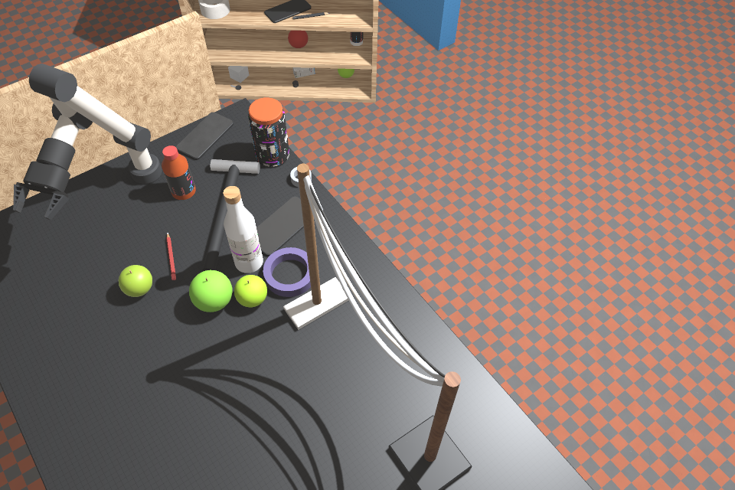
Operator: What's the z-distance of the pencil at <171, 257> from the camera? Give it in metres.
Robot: 1.39
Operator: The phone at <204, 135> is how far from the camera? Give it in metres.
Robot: 1.59
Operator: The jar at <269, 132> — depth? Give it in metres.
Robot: 1.44
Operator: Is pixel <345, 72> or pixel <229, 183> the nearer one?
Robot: pixel <229, 183>
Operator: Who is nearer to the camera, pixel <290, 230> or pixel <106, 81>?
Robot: pixel <290, 230>
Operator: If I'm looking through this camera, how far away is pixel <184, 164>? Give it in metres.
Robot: 1.42
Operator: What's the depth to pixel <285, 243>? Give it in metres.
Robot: 1.42
